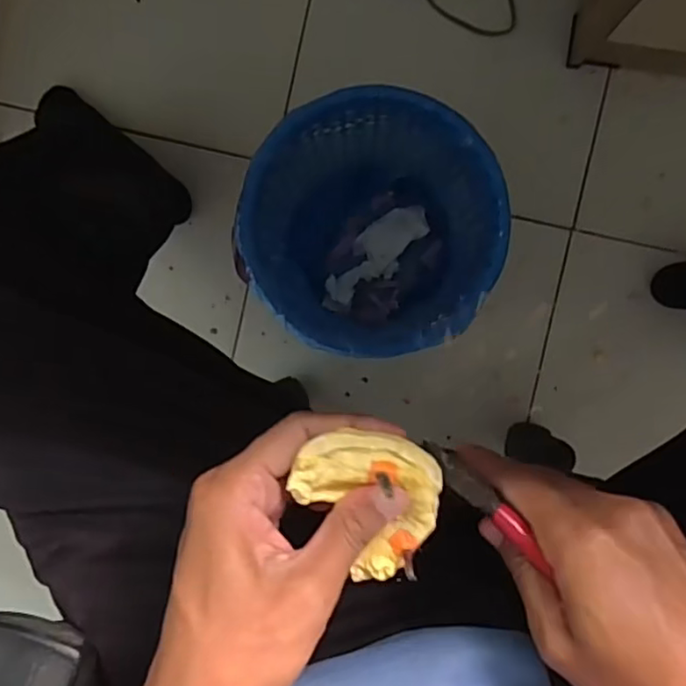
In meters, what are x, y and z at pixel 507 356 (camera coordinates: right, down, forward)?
(0.218, 0.018, 0.830)

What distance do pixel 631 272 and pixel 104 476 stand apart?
0.710 meters

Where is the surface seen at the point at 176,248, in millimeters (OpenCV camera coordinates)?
(-221, -125, 832)

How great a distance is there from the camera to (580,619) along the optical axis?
24.1 cm

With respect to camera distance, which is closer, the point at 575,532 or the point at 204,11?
the point at 575,532

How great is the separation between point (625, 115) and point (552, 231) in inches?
6.88

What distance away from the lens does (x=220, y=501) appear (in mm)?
238

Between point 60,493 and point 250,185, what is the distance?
1.081 feet

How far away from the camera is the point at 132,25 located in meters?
0.825

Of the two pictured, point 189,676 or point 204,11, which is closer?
point 189,676

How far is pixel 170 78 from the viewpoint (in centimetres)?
84.2

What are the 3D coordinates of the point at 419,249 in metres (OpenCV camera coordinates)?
(0.100, -0.122, 0.815)

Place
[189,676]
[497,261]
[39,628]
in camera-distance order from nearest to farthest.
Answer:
1. [189,676]
2. [39,628]
3. [497,261]

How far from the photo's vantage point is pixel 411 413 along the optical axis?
2.757ft

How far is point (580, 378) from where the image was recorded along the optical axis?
832mm

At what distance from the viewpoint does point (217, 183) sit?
2.734 ft

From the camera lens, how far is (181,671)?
0.221 m

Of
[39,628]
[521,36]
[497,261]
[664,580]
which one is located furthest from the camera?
[521,36]

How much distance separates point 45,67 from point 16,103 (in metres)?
0.063

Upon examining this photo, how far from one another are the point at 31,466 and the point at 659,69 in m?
0.859

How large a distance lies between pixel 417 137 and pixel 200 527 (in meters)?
0.525

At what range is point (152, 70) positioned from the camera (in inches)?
33.11

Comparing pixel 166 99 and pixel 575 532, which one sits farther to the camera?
pixel 166 99
